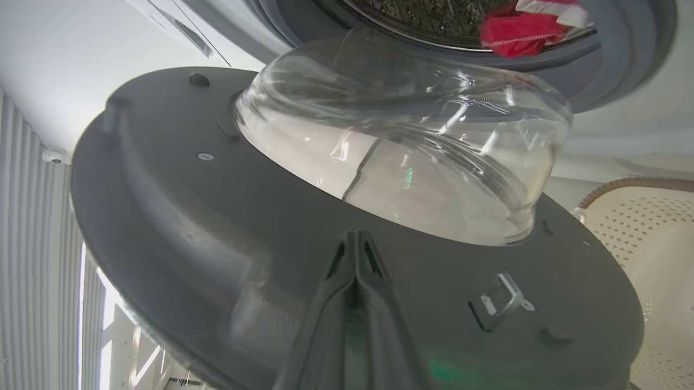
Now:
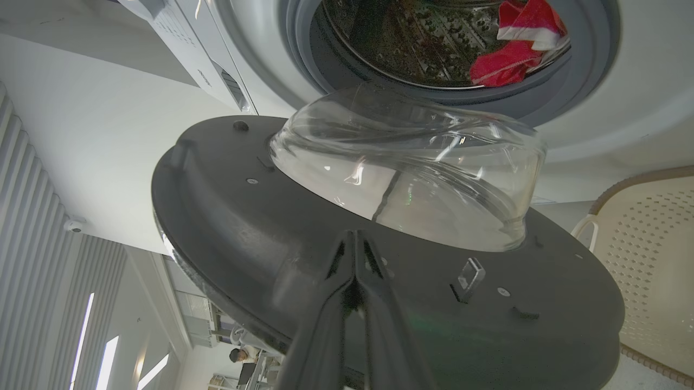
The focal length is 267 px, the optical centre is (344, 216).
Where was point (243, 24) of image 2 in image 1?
out of view
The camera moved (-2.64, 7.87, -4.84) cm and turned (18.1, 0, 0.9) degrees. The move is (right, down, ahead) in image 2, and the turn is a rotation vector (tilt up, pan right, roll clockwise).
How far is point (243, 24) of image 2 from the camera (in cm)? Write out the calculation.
Same point in image 1: out of view, so can't triangulate
Depth ~ 27.2 cm
